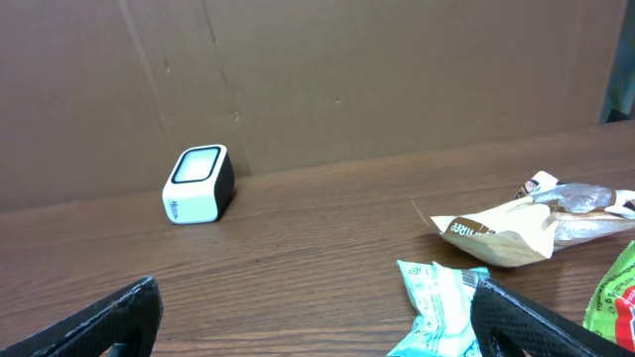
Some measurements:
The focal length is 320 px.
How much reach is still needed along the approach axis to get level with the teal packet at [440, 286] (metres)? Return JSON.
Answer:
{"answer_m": 0.14}
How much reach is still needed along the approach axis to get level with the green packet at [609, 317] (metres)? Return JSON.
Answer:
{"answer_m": 0.08}
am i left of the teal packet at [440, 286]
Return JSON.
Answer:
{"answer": true}
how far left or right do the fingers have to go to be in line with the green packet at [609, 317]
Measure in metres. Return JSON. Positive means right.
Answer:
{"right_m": 0.19}
